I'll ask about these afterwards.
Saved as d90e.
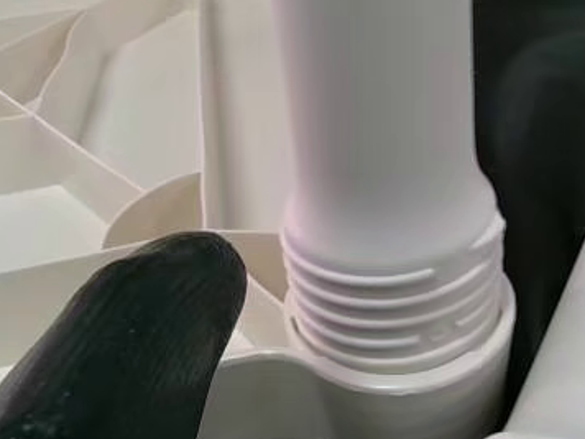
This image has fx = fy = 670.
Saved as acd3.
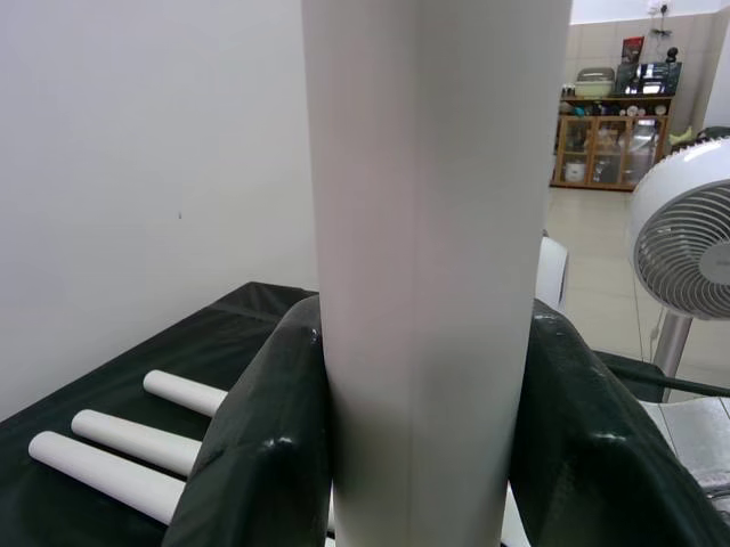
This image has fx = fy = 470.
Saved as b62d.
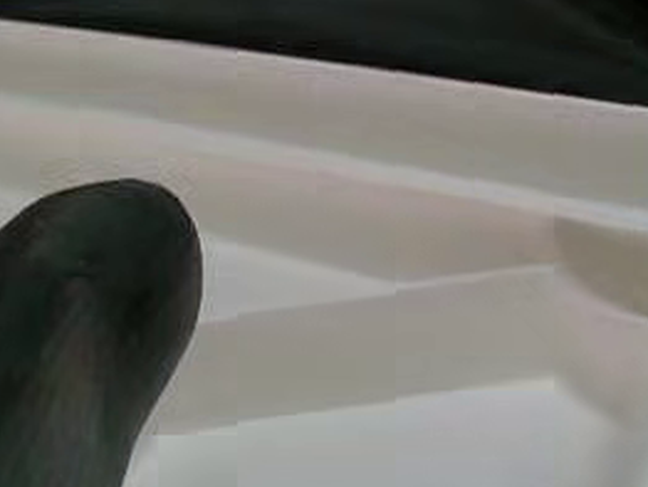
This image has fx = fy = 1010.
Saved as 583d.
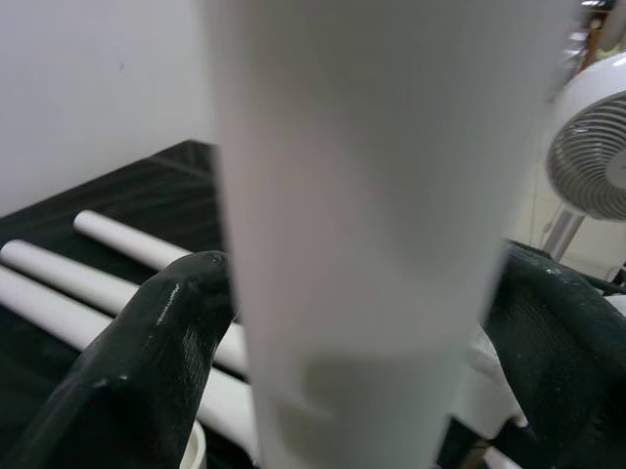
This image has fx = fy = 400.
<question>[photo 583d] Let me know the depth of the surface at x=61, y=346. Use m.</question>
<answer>approximately 0.350m</answer>
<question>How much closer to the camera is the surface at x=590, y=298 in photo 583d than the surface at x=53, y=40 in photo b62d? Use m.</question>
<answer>0.295m</answer>
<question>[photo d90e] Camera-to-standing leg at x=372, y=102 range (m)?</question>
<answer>approximately 0.106m</answer>
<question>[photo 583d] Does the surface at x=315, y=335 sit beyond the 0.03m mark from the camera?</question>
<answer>yes</answer>
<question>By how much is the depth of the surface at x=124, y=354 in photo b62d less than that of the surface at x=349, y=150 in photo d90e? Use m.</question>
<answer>0.026m</answer>
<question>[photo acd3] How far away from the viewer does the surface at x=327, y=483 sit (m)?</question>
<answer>approximately 0.068m</answer>
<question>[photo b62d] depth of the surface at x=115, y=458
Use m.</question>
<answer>approximately 0.085m</answer>
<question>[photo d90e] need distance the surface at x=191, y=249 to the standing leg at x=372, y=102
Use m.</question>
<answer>approximately 0.038m</answer>
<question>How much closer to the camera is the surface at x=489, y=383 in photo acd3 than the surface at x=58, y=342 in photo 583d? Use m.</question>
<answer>0.291m</answer>
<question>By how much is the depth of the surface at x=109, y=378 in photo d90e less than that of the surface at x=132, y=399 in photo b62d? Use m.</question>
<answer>0.021m</answer>
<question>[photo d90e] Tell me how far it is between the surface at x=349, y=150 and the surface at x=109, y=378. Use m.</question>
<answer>approximately 0.058m</answer>
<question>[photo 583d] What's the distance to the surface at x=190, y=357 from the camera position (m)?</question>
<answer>approximately 0.070m</answer>
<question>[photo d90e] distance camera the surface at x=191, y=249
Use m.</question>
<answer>approximately 0.089m</answer>
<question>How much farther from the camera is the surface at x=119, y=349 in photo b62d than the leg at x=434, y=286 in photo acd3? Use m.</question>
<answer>0.027m</answer>
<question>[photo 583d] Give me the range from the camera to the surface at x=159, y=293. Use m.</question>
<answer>approximately 0.069m</answer>
